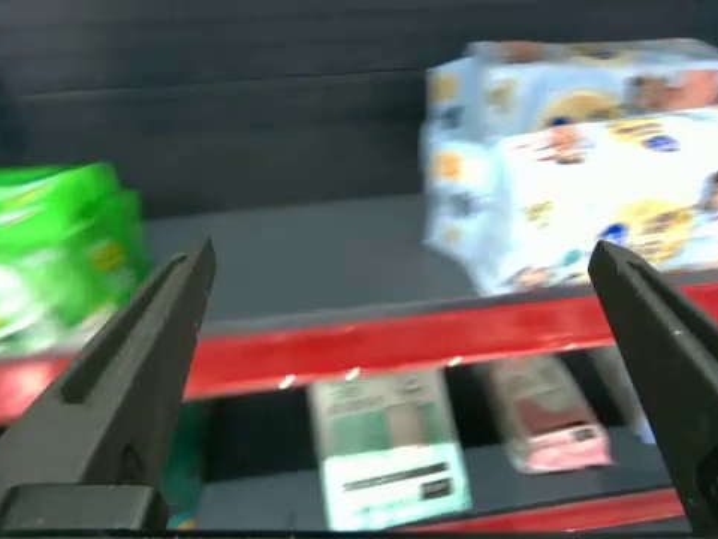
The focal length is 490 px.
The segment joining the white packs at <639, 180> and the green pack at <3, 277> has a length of 37.2 cm.
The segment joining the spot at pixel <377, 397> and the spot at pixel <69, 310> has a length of 42.9 cm.
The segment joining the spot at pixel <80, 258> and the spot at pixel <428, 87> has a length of 40.3 cm.
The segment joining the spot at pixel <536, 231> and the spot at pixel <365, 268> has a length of 13.0 cm.
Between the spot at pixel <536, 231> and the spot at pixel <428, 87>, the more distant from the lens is the spot at pixel <428, 87>.
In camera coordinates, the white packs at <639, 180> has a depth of 27.5 cm.
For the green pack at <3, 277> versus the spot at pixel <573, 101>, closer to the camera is the green pack at <3, 277>.
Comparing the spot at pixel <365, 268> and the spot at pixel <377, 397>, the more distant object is the spot at pixel <377, 397>.
